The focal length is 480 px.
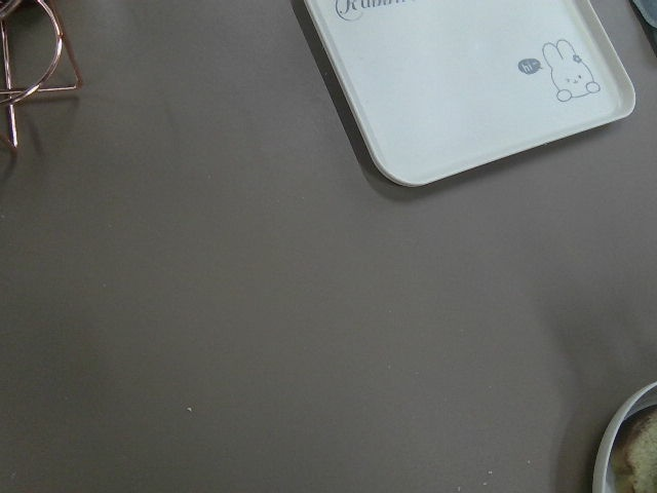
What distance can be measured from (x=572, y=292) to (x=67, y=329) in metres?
0.390

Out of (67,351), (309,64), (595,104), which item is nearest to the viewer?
(67,351)

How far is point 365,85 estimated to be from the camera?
0.399 meters

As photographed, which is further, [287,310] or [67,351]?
[287,310]

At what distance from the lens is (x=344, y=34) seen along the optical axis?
405 mm

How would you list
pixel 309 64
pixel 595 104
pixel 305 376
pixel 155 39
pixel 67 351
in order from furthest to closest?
1. pixel 595 104
2. pixel 309 64
3. pixel 155 39
4. pixel 305 376
5. pixel 67 351

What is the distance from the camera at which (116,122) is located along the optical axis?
13.06 inches

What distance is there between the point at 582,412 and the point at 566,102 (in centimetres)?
28.6

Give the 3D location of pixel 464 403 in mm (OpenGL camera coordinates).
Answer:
(102, -115, -358)

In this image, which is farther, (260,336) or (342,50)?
(342,50)

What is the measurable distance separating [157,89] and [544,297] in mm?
348

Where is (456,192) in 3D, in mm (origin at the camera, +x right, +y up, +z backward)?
(107, 48, -402)

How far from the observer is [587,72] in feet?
1.578

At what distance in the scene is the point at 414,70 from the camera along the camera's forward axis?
0.418 meters

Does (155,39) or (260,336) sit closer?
(260,336)

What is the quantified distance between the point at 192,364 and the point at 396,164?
0.713 ft

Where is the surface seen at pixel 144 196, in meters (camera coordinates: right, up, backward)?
(-0.126, 0.036, -0.325)

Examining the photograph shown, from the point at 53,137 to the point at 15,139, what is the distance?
0.073 feet

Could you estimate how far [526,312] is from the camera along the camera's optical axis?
1.293 ft

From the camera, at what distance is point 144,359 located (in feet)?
0.989

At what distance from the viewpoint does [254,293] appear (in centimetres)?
33.2

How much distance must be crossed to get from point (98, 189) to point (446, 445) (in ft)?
0.988

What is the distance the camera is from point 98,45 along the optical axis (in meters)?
0.341
